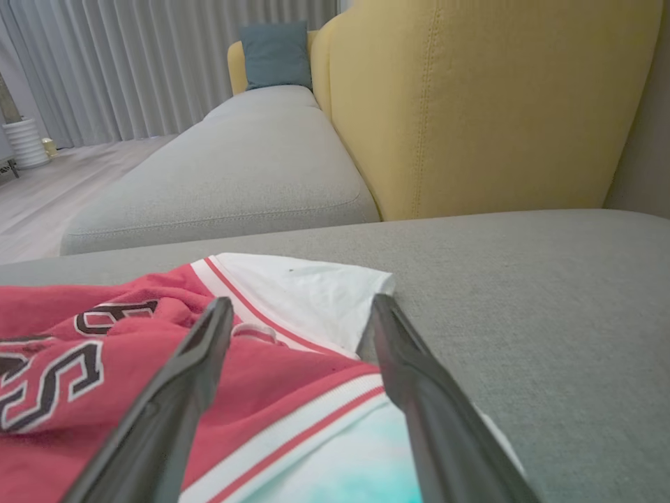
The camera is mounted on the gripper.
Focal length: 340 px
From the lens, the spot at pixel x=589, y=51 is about 43 cm away.
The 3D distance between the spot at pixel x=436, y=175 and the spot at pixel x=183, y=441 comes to 48 cm.
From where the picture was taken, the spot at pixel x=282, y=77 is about 245 cm away.
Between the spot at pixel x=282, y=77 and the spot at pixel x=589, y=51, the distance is 234 cm.
